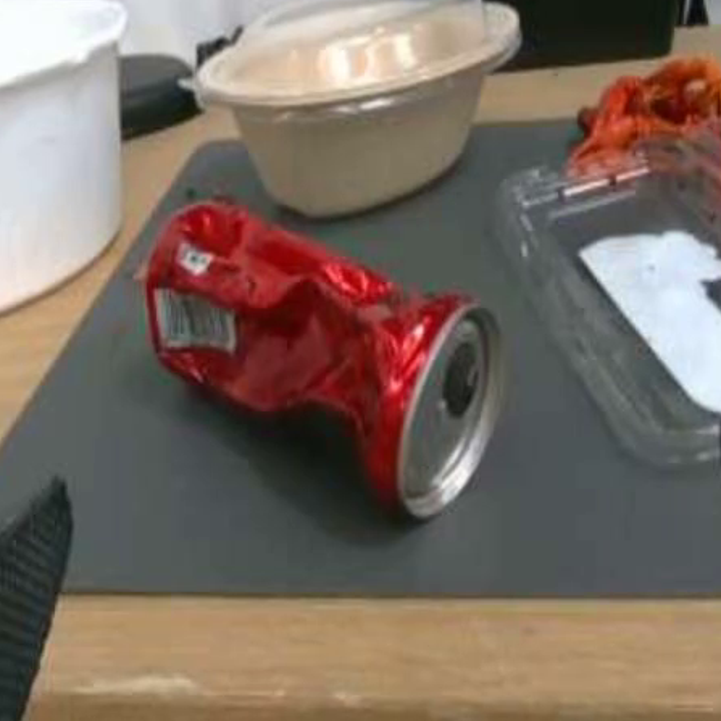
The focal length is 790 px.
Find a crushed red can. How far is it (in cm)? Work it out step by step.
Pixel: (310, 342)
Edges: (159, 236), (489, 441)
Span in the image = √((489 - 159)² + (441 - 236)²) = 388 px
Actual span ≈ 13.2 cm
Depth = focal length × actual span / span in the image = 790 × 13.2 / 388 = 26.9 cm
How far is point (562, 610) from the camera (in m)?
0.21
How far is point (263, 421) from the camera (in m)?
0.29
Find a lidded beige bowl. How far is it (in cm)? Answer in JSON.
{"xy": [358, 116], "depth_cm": 39.2}
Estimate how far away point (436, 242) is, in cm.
40.2
